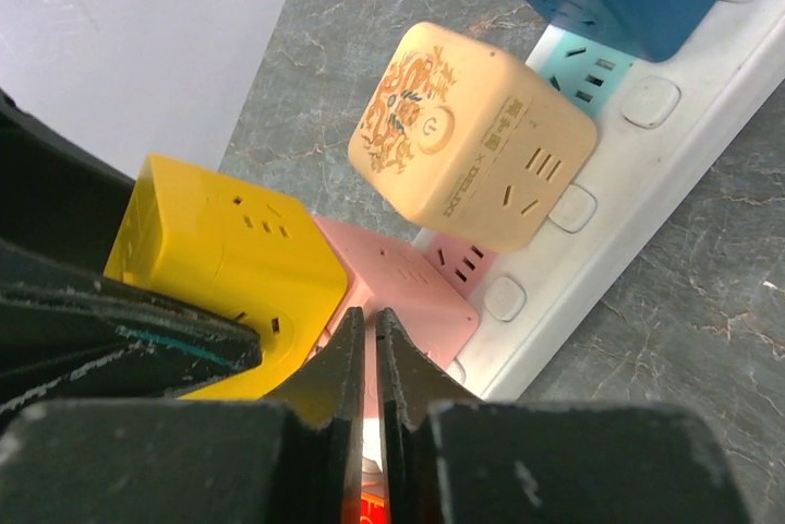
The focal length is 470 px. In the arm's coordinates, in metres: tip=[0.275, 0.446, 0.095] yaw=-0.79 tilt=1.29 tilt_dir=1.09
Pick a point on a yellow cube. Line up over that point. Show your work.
Yellow cube: pixel (220, 246)
Going straight down, the gripper lands at: (434, 325)
Offset right in the picture ≈ -0.011 m
Offset up in the picture ≈ 0.016 m
Picture right, in the arm's axes = (cos(yaw), sin(yaw)) = (cos(-0.79), sin(-0.79)) = (0.704, -0.710)
Picture up, in the arm's axes = (-sin(yaw), cos(yaw)) = (0.710, 0.704)
Move = offset right × picture right + offset up × picture up = -0.011 × (0.704, -0.710) + 0.016 × (0.710, 0.704) = (0.004, 0.019) m
New position = tip + move = (0.275, 0.446) + (0.004, 0.019) = (0.279, 0.465) m
Length of the move = √(0.004² + 0.019²) = 0.019 m
Lined up before the move (within 0.02 m)? 0.019 < 0.02, so yes
